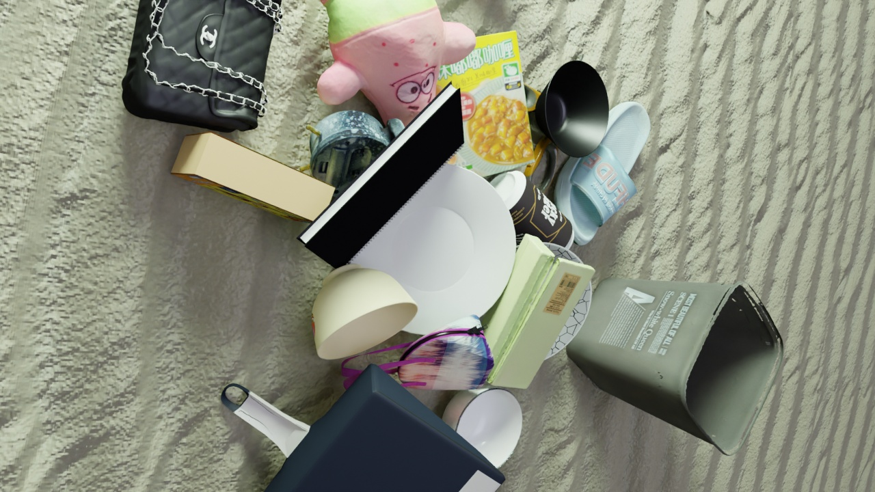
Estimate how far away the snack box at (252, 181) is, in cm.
60.5
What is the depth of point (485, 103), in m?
0.765
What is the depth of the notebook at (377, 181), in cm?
65.1
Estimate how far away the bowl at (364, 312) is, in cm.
68.7
